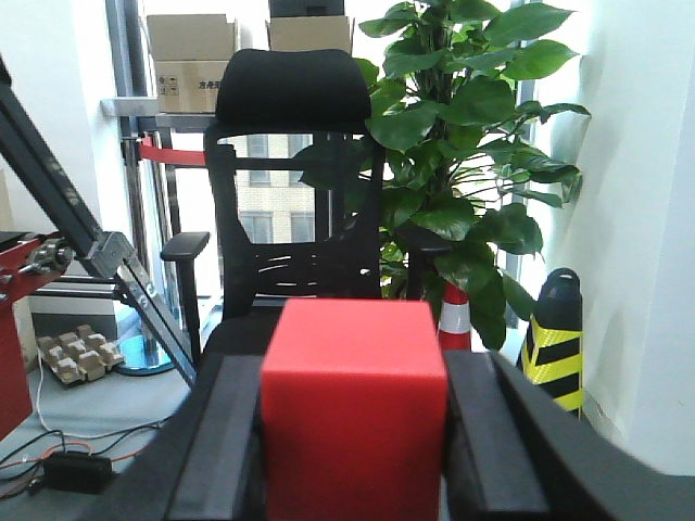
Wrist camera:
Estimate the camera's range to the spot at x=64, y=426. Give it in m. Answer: 1.727 meters or so.
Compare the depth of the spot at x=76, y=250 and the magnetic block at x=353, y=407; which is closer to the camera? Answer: The nearer one is the magnetic block at x=353, y=407.
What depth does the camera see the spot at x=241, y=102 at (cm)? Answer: About 137.1 centimeters.
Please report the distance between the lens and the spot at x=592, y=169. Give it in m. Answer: It's about 1.550 meters away.
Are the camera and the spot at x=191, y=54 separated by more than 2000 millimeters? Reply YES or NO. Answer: NO.
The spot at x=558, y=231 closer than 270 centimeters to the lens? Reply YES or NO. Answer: YES.
